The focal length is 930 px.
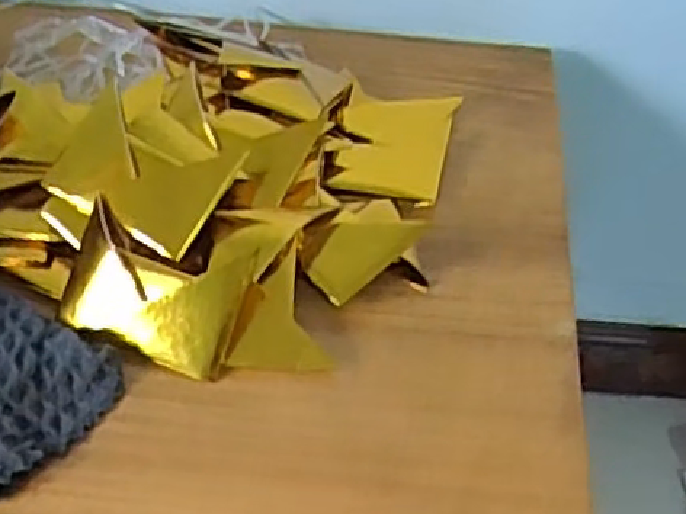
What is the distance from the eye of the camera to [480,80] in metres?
0.685

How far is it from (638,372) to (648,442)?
0.077 meters

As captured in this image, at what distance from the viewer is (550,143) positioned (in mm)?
632

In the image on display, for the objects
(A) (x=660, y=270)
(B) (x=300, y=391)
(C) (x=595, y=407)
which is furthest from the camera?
(C) (x=595, y=407)

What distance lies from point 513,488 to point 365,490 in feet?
0.234

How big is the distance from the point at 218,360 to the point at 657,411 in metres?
0.704

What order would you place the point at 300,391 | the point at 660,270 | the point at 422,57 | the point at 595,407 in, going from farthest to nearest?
1. the point at 595,407
2. the point at 660,270
3. the point at 422,57
4. the point at 300,391

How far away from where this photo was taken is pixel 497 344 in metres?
0.510

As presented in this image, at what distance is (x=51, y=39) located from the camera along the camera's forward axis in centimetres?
70.5

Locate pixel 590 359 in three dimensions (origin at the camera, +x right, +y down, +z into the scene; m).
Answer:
(0.283, 0.117, 1.055)

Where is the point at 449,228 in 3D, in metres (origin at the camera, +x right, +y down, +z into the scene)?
(0.065, -0.017, 0.565)

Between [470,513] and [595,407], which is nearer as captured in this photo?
[470,513]

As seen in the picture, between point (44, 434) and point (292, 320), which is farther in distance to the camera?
point (292, 320)

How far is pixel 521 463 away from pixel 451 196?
0.656 ft

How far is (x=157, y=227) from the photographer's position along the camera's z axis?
20.07 inches

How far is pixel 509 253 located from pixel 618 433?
0.571 metres

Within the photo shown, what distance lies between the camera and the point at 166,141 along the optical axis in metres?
0.531

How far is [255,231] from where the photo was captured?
0.522 m

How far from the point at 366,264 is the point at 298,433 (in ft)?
0.350

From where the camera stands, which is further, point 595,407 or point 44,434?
point 595,407

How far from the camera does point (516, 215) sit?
1.908 feet

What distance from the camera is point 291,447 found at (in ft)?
1.516

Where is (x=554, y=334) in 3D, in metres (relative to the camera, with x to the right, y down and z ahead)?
(0.118, 0.043, 0.515)
